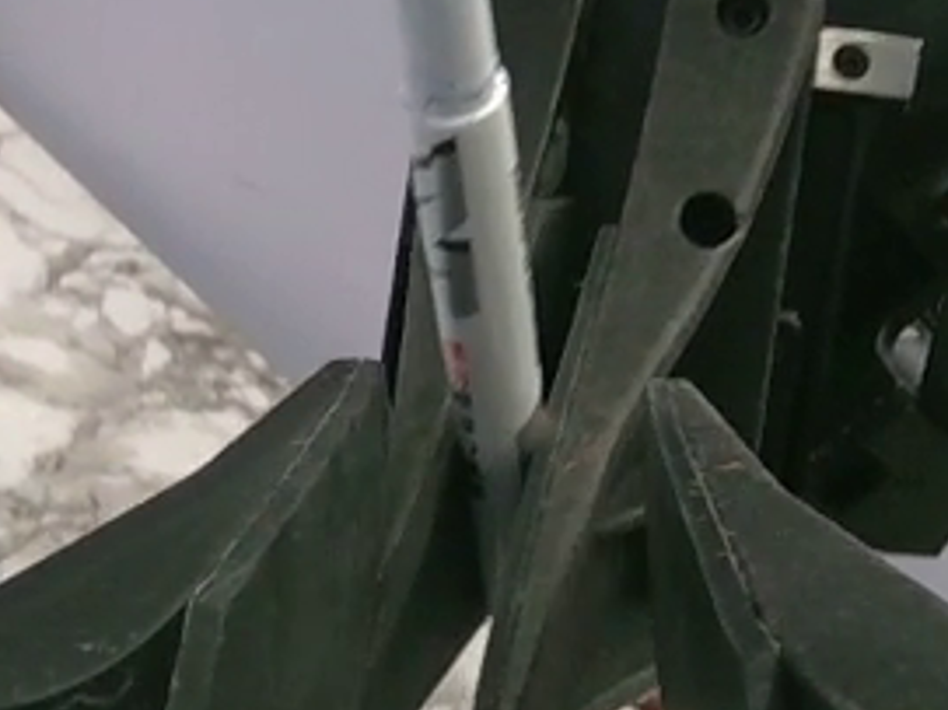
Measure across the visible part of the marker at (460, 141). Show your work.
Physical size ≈ 1.1 cm
Opposite edges: (414, 147), (511, 135)
Apparent size = √((511 - 414)² + (147 - 135)²) = 98 px
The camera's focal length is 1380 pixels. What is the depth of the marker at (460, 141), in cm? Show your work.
Depth = focal length × physical size / apparent size = 1380 × 1.1 / 98 = 15.5 cm
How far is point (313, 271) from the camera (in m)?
0.962
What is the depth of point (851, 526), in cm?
31.9
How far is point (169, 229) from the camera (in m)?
0.992
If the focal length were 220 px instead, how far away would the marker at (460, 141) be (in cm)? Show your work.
Depth = focal length × physical size / apparent size = 220 × 1.1 / 98 = 2.5 cm
